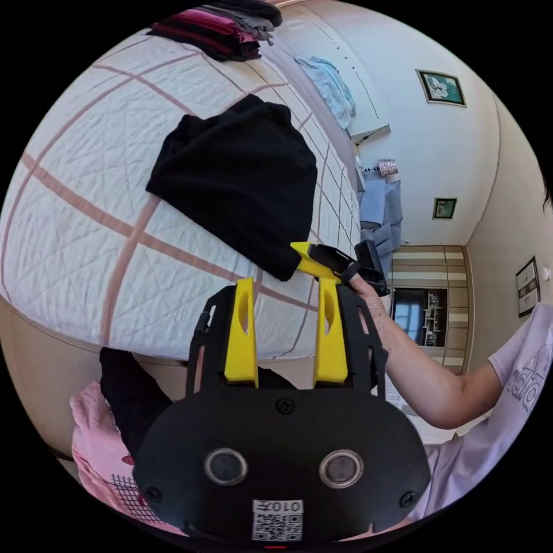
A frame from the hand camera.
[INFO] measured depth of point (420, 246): 2.2 metres
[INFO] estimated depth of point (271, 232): 0.2 metres
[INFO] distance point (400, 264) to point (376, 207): 1.8 metres
